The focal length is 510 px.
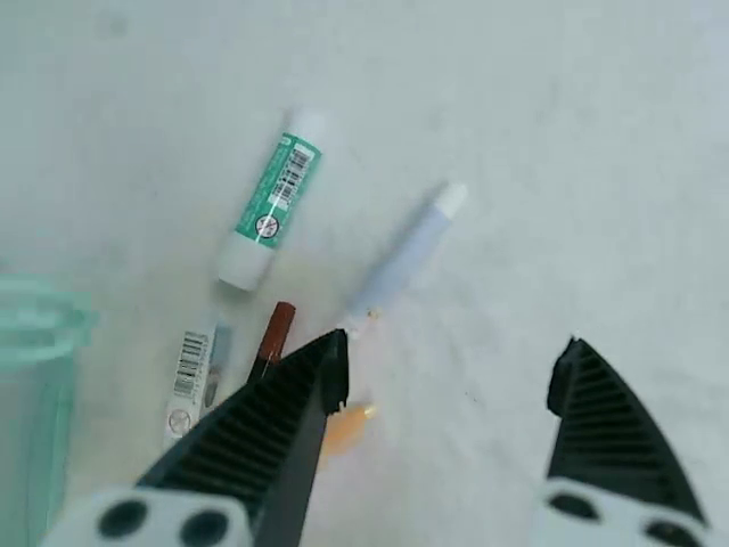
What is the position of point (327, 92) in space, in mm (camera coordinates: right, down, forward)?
(-23, -86, 244)

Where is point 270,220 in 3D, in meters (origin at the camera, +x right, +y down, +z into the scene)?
(-0.046, -0.023, 0.225)

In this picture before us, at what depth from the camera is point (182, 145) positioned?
0.831ft

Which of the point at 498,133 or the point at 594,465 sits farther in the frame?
the point at 498,133

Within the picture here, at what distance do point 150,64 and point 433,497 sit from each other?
0.247 metres

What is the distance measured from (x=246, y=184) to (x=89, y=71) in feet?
0.359

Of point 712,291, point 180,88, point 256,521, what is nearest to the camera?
point 256,521

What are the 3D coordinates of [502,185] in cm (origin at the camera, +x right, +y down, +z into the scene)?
(5.6, -3.9, 22.5)

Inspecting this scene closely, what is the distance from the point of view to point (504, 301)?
21.9 centimetres

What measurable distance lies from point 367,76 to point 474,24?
0.177ft

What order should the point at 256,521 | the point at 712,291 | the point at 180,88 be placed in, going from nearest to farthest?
1. the point at 256,521
2. the point at 712,291
3. the point at 180,88

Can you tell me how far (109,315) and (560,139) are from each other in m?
0.224

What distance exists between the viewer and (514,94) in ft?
0.753

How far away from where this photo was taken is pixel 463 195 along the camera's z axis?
227mm

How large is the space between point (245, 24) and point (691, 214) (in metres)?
0.222

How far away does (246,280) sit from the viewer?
22.8cm

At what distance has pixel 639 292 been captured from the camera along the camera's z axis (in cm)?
21.0

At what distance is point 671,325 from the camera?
0.206 m

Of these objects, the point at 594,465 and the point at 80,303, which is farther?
the point at 80,303

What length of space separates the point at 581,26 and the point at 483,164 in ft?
0.246

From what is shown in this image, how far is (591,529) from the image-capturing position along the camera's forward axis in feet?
0.230

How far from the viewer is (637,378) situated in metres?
0.206
